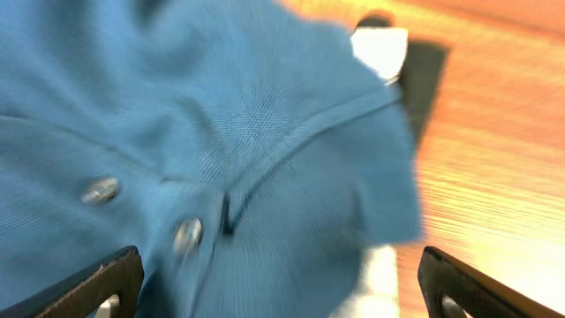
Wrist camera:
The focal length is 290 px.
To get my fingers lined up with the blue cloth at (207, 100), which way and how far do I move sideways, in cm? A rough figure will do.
3 cm left.

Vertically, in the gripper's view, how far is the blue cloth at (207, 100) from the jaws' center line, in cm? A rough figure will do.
Estimate: 4 cm up.

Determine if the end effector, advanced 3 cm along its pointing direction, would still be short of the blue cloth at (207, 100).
yes

